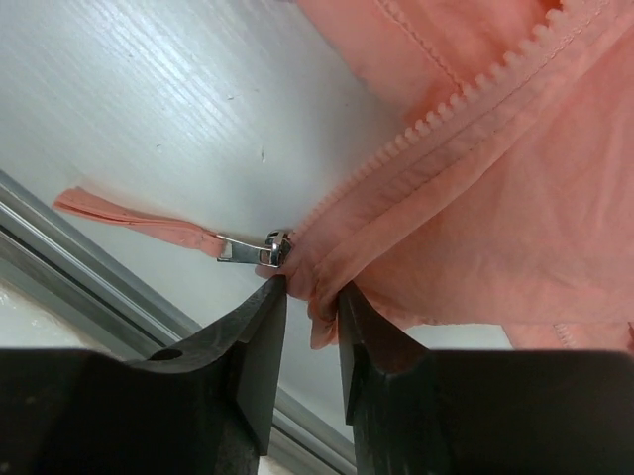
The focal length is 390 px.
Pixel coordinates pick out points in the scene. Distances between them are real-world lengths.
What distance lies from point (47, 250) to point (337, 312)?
0.125 metres

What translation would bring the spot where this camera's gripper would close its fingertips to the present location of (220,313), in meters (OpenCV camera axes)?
(-0.039, 0.014, 0.015)

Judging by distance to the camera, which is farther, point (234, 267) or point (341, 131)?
point (234, 267)

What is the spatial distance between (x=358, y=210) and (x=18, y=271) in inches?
5.67

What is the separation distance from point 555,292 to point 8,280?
21.3 cm

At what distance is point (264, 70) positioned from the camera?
0.371 ft

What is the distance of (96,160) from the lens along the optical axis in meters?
0.131

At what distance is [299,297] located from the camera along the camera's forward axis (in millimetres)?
151

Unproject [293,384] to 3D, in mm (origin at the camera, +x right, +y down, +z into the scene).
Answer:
(-15, 72, 186)

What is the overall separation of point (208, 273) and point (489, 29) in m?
0.125

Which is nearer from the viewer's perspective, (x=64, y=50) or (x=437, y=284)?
(x=64, y=50)

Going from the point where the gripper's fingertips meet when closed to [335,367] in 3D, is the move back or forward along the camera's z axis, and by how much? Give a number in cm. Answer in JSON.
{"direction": "forward", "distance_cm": 3.0}

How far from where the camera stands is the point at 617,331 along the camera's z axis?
15.2cm

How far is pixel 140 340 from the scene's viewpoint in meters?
0.184

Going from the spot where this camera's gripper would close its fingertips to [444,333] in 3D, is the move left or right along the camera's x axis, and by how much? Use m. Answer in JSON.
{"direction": "right", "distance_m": 0.056}

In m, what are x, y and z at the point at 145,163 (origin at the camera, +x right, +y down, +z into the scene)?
(-0.061, -0.024, 0.131)

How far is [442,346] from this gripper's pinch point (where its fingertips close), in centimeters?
6.6

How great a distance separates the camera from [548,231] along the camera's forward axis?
0.127 m

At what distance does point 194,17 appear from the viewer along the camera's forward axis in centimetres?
10.7

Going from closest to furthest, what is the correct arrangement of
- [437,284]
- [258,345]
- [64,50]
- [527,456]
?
1. [527,456]
2. [258,345]
3. [64,50]
4. [437,284]

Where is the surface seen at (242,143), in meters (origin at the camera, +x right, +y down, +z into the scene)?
(-0.027, -0.029, 0.125)

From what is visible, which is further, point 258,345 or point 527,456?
point 258,345

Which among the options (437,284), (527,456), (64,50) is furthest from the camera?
(437,284)

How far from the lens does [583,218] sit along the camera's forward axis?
125mm

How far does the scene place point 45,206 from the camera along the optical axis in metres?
0.145

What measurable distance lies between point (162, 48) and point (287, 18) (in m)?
0.038

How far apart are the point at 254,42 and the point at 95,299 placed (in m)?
0.138
